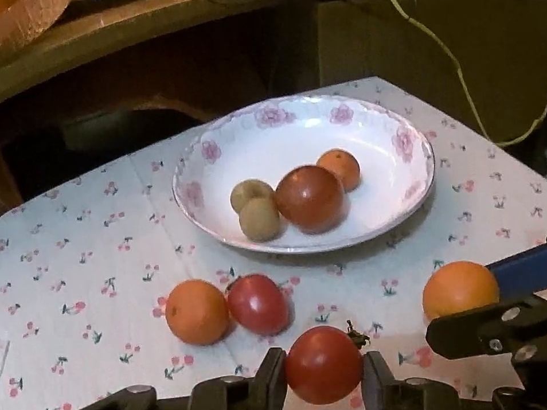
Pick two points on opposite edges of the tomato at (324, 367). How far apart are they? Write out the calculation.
True size ≈ 2.9 cm
Endpoints: (318, 404), (331, 326)
Size in pixels = sqrt((331 - 318)^2 + (404 - 326)^2) = 79 px
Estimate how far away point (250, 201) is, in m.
0.26
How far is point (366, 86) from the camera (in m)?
0.44
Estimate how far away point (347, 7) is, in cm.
38.9
